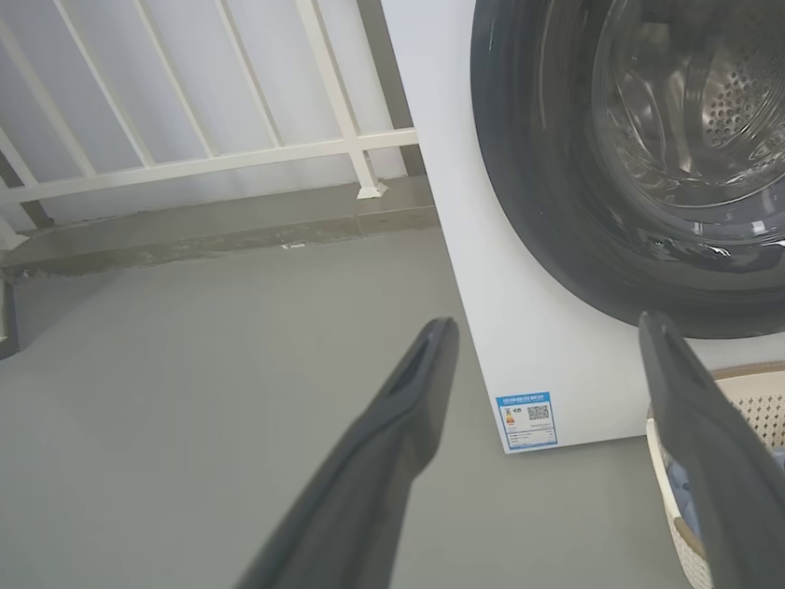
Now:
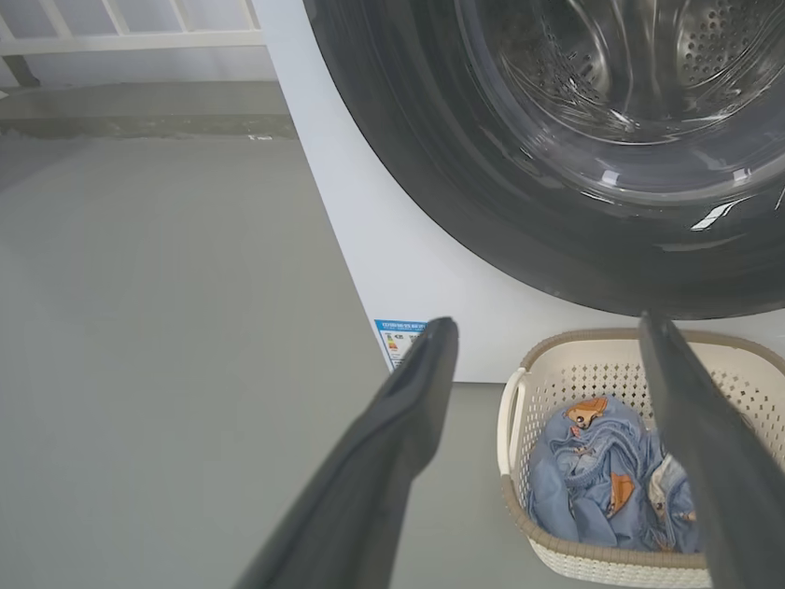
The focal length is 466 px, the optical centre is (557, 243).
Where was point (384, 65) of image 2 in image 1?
[536, 170]
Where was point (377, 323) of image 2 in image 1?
[498, 400]
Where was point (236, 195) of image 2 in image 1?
[284, 306]
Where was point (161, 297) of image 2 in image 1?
[236, 419]
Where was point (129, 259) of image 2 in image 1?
[191, 386]
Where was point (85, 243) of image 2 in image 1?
[138, 377]
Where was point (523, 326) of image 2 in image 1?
[632, 382]
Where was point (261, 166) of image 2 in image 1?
[300, 274]
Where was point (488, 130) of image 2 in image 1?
[612, 211]
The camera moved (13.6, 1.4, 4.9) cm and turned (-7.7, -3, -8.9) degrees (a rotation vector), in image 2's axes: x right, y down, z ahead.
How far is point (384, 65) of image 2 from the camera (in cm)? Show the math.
In image 1: (536, 170)
Lens distortion: small
Corrected for the turn = (536, 170) rotated by (7.7, 3, 8.9) degrees = (577, 104)
Disparity in x = 577 - 384 = 193 px
Pixels from centre = 577 - 557 = 20 px
Depth = (focal length * move right - pixels from centre * move ahead) / disparity = (466 * 13.6 - 20 * 4.9) / 193 = (6337.6 - 98) / 193 = 6239.6 / 193 = 32.3 cm
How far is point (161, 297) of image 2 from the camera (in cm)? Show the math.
In image 1: (236, 419)
Lens distortion: too large to triangulate
Depth ≈ 72.7 cm
